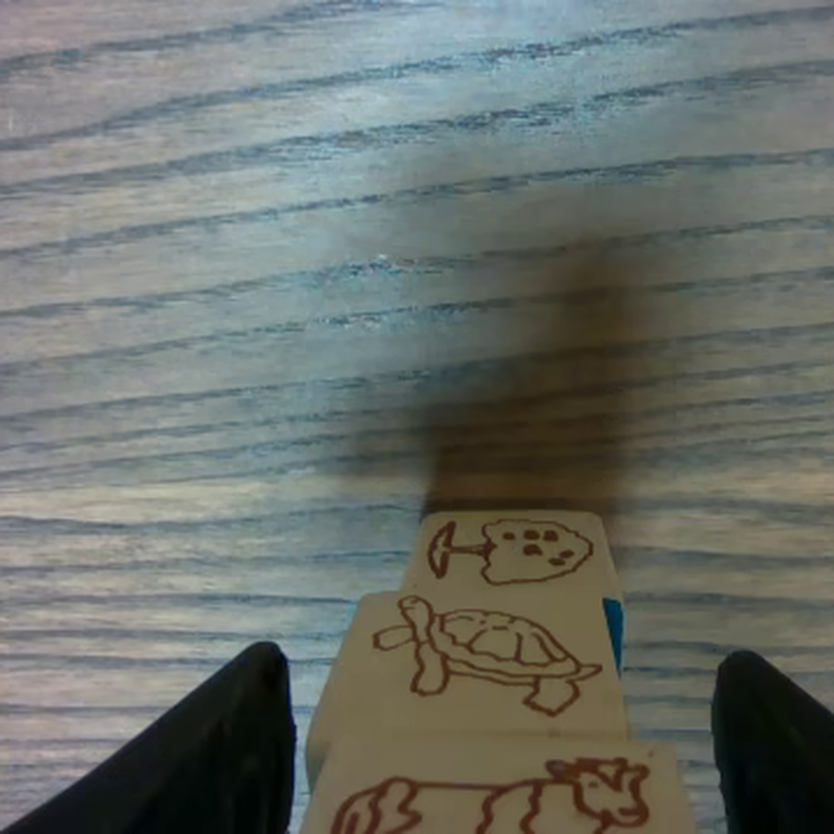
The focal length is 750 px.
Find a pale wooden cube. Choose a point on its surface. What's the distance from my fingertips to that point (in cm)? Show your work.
Where the fingertips would meet: pixel (519, 689), depth ≈ 9.5 cm
Pale wooden cube: pixel (406, 784), depth ≈ 6.3 cm
Forward = object depth − fingertip depth = 6.3 − 9.5 = -3.2 cm
Right of the fingertips ≈ -0.9 cm
Down from the fingertips ≈ -0.4 cm
Total distance = √(forward² + right² + down²) = √((-3.2)² + (-0.9)² + (-0.4)²) = 3.3 cm
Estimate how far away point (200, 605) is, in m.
0.13
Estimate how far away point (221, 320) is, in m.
0.12
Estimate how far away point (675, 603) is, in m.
0.13
